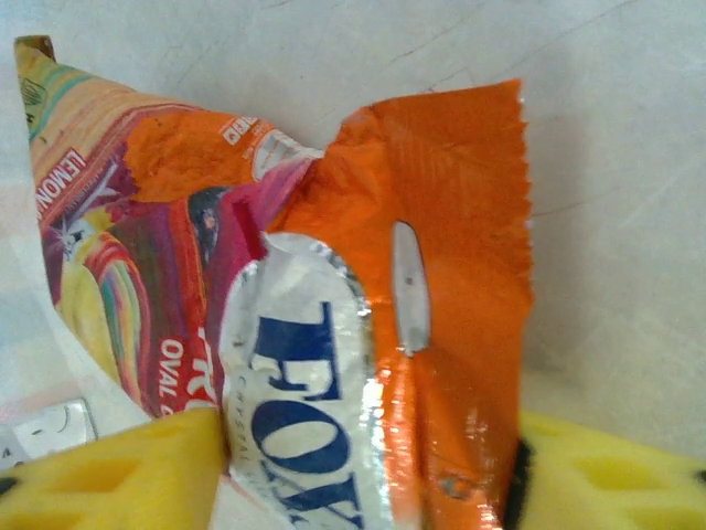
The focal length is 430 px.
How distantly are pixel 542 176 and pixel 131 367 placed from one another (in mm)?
96

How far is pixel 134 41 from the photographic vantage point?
15.9cm

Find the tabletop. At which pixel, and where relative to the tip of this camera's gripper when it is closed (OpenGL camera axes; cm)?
(618, 110), offset (4.4, 6.1, 2.0)

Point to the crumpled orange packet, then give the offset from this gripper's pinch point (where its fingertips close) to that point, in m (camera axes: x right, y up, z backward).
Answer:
(441,221), offset (0.012, 0.041, 0.031)

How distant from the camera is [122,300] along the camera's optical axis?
0.314 feet

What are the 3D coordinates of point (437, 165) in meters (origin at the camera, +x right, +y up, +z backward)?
(0.013, 0.014, -0.062)

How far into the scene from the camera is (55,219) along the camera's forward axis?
106 mm

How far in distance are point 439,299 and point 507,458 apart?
0.090 feet

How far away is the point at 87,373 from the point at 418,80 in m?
0.269

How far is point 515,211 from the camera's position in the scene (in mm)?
61

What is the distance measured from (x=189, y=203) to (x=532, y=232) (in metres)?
0.067

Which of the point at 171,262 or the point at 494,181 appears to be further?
the point at 171,262

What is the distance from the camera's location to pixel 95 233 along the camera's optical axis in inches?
3.91

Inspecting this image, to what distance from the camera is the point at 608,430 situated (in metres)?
0.084

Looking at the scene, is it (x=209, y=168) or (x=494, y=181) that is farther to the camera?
(x=209, y=168)

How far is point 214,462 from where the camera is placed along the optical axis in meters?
0.087

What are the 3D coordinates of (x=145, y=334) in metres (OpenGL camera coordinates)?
(-0.044, -0.014, -0.093)

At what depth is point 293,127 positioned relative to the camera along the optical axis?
119 millimetres
